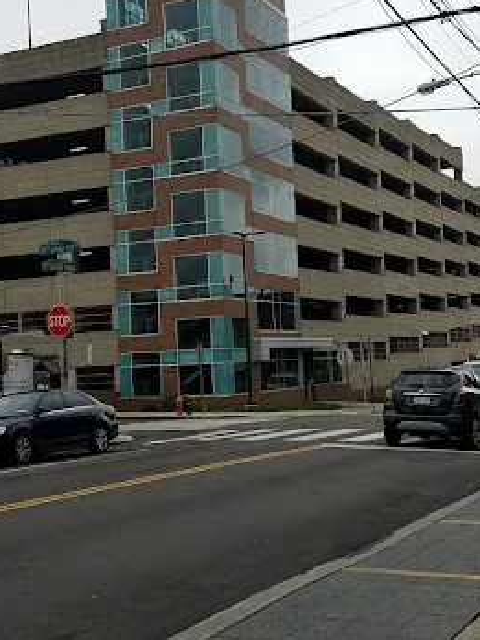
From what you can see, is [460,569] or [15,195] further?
[15,195]

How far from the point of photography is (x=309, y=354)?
58.8 metres

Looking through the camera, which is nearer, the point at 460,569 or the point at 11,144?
the point at 460,569

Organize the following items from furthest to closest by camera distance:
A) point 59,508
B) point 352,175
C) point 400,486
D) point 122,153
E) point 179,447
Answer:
point 352,175
point 122,153
point 179,447
point 400,486
point 59,508

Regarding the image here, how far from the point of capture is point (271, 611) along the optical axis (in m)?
6.70

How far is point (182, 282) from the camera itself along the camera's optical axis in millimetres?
51657

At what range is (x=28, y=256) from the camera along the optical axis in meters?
57.5

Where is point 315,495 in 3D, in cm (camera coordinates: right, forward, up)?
(98, 1324, -229)

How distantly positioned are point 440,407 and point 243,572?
12.7 meters

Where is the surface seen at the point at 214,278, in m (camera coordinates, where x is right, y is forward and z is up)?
(-1.31, 50.63, 2.09)

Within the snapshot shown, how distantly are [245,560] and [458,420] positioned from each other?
12.1 meters

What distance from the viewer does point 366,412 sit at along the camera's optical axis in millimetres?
40446

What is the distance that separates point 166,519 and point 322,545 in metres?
2.11

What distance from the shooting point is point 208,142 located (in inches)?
1987

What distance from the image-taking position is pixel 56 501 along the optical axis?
40.9 feet

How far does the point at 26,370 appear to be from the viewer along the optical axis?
3180 centimetres

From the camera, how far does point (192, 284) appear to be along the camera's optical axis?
51.4m

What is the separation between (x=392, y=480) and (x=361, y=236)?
55.1 m

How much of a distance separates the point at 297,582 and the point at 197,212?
44.2 meters

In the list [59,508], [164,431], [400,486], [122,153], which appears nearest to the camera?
[59,508]

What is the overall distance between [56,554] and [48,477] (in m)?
6.86

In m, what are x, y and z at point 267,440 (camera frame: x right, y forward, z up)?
(0.62, 23.15, -2.76)

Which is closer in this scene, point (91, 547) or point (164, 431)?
point (91, 547)
